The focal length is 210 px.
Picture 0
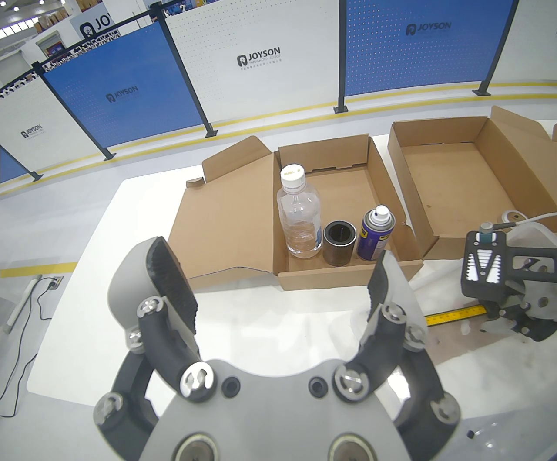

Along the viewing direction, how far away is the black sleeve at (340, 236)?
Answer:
1.1 feet
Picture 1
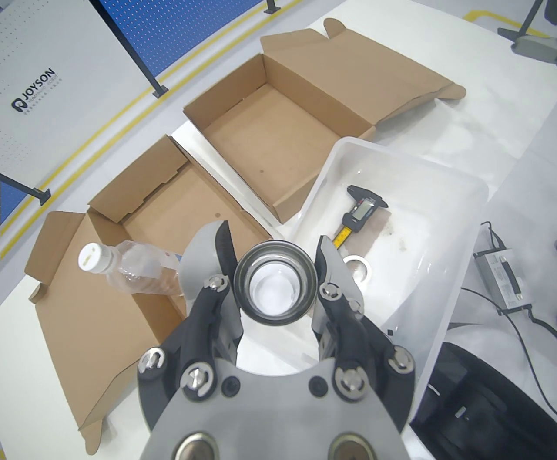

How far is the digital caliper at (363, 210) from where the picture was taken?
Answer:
1.1 feet
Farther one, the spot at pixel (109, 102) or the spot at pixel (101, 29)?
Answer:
The spot at pixel (109, 102)
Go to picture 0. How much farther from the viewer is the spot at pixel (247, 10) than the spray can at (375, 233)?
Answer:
4.2 feet
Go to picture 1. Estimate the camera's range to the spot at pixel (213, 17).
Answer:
6.0 feet
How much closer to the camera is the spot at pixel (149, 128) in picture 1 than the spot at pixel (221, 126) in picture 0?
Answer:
2.0 feet
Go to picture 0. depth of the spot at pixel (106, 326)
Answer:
1.3 feet
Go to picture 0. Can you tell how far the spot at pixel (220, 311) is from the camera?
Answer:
1.2 feet
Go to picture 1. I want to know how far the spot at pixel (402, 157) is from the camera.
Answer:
0.9 feet
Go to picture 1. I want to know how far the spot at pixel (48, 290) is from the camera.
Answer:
1.4 feet
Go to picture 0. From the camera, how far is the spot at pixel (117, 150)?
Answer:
8.8 feet
